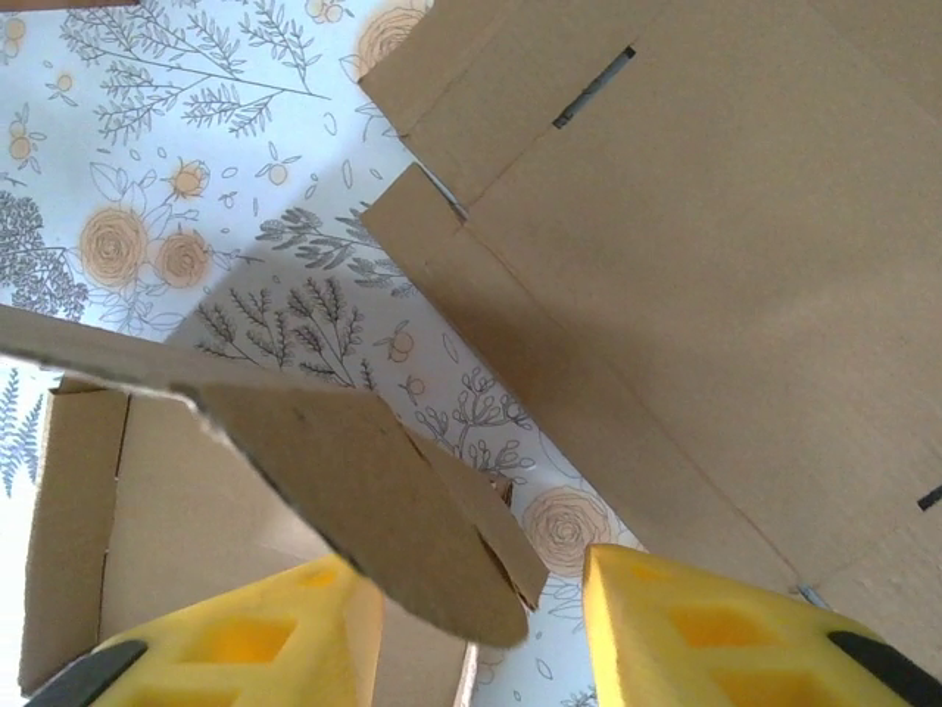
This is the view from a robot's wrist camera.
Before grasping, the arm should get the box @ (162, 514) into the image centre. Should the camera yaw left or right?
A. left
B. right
A
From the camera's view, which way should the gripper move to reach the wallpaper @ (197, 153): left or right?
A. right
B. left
B
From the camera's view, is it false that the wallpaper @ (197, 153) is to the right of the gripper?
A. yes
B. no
A
